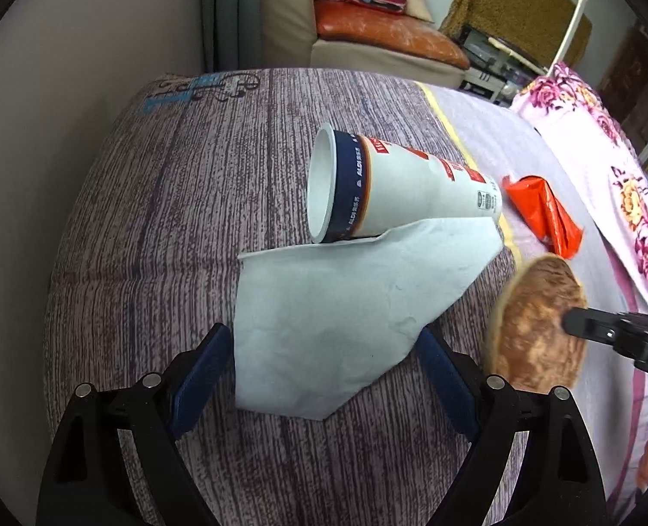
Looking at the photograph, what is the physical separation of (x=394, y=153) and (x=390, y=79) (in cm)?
21.0

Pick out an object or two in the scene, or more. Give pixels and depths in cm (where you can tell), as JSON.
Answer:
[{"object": "sofa", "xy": [295, 26]}, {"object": "napkin", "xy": [343, 314], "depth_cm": 11.3}, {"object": "orange cushion", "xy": [386, 43], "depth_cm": 66.3}]

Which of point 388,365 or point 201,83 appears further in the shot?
point 201,83

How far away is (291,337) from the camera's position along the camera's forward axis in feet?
0.366

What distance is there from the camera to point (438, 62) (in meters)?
0.725

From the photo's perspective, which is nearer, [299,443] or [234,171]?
[299,443]

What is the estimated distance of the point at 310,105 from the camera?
202 millimetres

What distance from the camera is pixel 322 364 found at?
110 mm

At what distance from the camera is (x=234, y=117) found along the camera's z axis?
184mm

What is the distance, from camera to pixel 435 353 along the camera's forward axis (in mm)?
93

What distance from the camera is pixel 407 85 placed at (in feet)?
0.799

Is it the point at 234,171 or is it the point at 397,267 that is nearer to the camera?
the point at 397,267

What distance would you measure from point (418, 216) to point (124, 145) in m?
0.229

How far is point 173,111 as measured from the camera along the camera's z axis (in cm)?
18.3

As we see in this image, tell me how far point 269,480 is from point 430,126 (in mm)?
293

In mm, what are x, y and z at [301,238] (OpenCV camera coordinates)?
(-12, -14, 145)

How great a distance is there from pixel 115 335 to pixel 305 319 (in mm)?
106

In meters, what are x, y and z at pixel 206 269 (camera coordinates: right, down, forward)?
(-0.062, 0.003, 0.131)
